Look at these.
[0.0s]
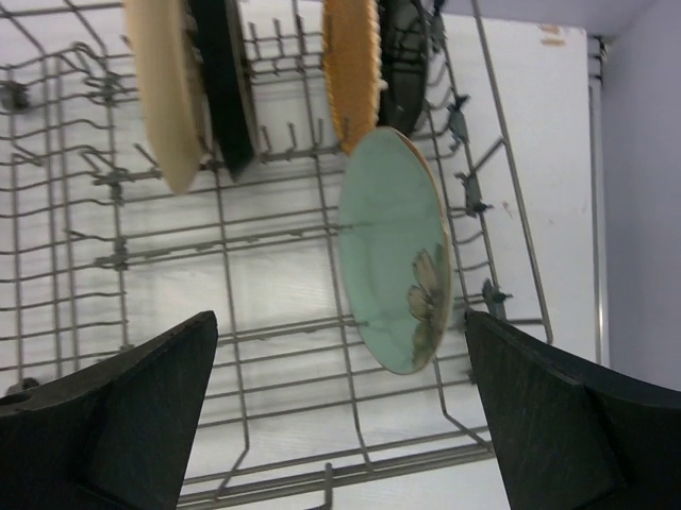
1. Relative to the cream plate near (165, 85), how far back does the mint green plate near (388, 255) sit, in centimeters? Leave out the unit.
7.1
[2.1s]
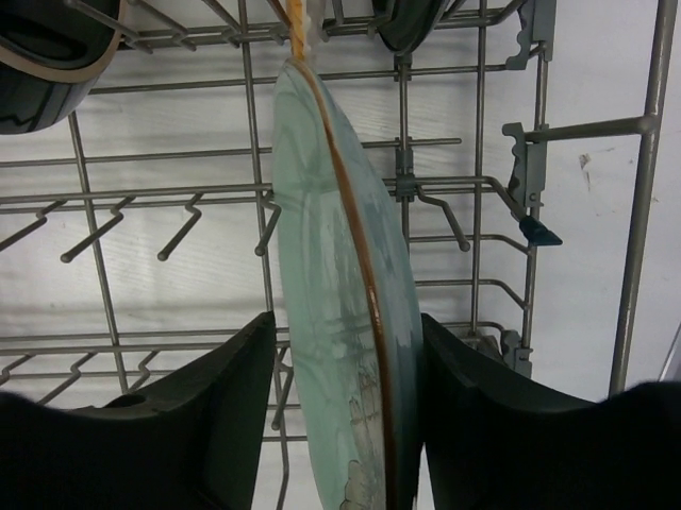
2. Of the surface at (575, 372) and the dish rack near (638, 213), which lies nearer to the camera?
dish rack near (638, 213)
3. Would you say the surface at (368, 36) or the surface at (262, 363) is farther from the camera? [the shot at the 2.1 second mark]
surface at (368, 36)
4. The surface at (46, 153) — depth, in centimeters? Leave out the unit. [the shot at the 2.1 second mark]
27.2
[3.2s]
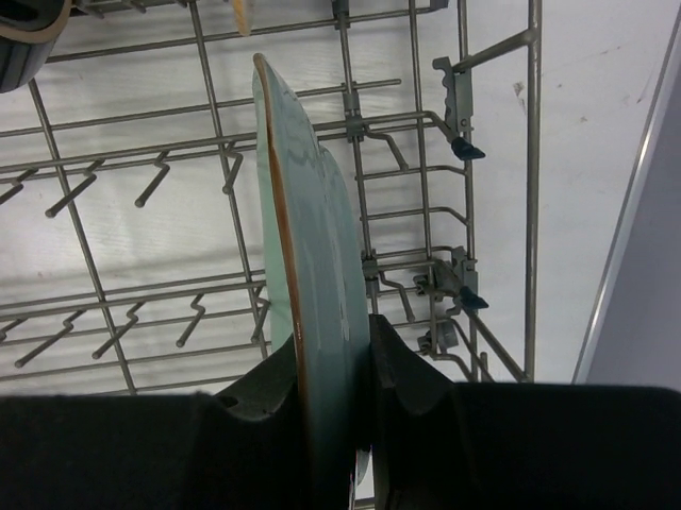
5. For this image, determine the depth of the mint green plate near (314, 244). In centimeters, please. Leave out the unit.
8.9
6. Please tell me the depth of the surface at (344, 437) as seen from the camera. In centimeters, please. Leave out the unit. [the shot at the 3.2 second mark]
9.1
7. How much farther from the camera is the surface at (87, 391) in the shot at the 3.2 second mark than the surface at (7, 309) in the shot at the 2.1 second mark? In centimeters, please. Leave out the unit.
5.1
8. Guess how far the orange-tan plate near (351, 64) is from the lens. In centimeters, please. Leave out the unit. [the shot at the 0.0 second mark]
36.9
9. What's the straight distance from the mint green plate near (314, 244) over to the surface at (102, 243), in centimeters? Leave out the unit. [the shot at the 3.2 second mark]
28.5
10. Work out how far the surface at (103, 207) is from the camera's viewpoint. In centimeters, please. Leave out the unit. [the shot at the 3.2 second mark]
30.4
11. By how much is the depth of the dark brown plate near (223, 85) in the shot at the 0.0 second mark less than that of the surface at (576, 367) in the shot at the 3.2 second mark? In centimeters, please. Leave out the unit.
8.7
